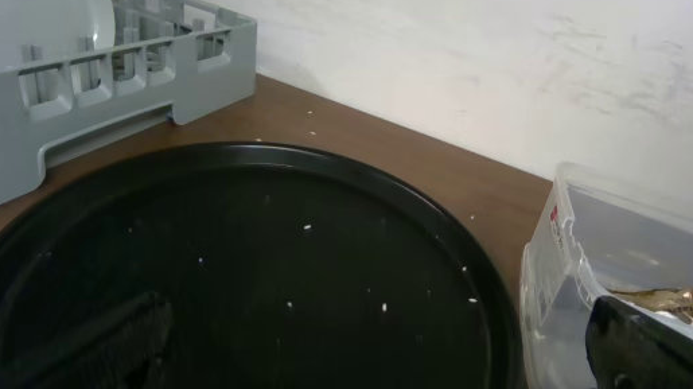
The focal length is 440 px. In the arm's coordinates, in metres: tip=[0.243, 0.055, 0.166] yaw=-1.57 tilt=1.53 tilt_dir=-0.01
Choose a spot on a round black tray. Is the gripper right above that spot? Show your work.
Round black tray: at (329, 280)
Going straight down, the gripper lands: below the picture
Error right in the picture ≈ 0.000 m
Error up in the picture ≈ 0.192 m
Picture right, in the arm's axes = (cos(yaw), sin(yaw)) = (cos(-1.57), sin(-1.57)) = (0.001, -1.000)
Picture up, in the arm's axes = (-sin(yaw), cos(yaw)) = (1.000, 0.001)
Move = error right × picture right + error up × picture up = 0.000 × (0.001, -1.000) + 0.192 × (1.000, 0.001) = (0.192, 0.000) m
New position = tip + move = (0.243, 0.055) + (0.192, 0.000) = (0.435, 0.055) m
Length of the move = √(0.192² + 0.000²) = 0.192 m
Lined up (within 0.02 m)? 0.192 ≥ 0.02, so no
